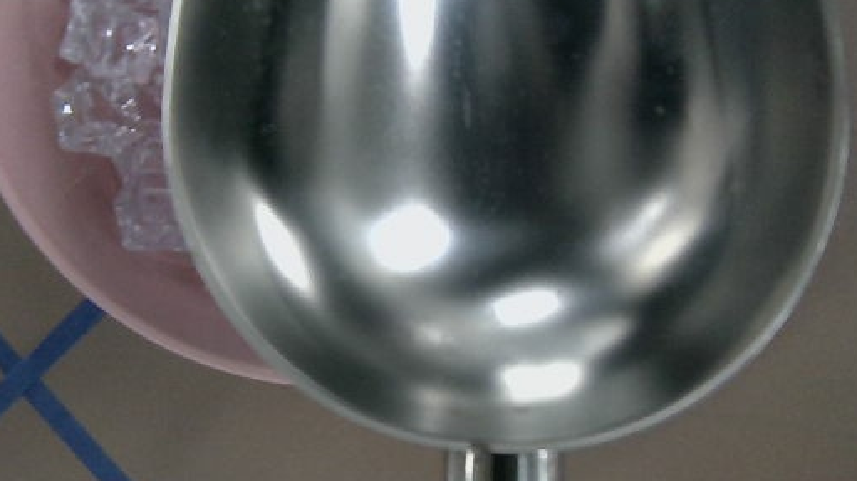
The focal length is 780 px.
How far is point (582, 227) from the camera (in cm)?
11.9
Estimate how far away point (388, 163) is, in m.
0.119
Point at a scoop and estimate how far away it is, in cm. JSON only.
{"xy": [503, 160], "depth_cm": 11.9}
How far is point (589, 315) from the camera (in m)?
0.119
